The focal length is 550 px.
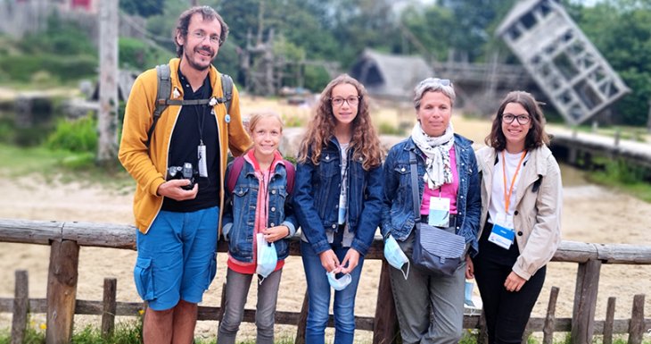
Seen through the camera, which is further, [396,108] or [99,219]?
[396,108]

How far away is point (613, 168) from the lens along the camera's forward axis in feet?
35.1

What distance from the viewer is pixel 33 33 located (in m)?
28.9

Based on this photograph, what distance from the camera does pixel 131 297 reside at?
4582 millimetres

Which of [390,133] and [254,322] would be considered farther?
[390,133]

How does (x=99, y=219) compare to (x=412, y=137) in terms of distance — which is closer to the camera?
(x=412, y=137)

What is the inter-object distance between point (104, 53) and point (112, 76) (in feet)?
1.42

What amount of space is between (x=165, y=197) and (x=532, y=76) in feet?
62.0

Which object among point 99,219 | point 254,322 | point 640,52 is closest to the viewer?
point 254,322

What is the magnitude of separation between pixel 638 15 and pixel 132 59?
14.5m

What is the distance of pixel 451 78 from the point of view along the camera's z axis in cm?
2209

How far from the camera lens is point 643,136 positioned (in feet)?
47.8

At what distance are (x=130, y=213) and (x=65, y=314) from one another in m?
3.84

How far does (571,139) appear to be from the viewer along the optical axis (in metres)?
12.9

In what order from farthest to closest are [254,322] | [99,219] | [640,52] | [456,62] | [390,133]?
1. [456,62]
2. [640,52]
3. [390,133]
4. [99,219]
5. [254,322]

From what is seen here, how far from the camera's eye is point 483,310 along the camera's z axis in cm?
312

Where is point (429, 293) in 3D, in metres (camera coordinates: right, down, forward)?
(0.54, 0.63, 2.89)

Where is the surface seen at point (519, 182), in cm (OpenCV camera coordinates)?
(97, 5, 276)

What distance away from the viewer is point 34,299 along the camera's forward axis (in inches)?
133

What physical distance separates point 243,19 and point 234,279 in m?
5.48

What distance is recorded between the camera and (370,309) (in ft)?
15.3

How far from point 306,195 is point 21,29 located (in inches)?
1240

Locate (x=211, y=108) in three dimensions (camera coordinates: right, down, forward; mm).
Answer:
(-550, -306, 2678)
